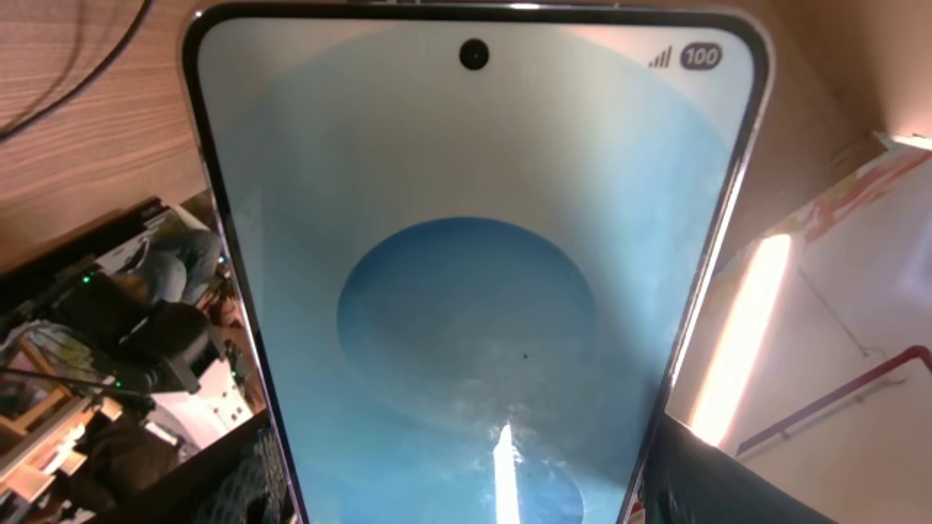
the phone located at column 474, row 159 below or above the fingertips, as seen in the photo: above
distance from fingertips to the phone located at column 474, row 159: 5.8 centimetres
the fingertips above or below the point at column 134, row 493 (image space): above
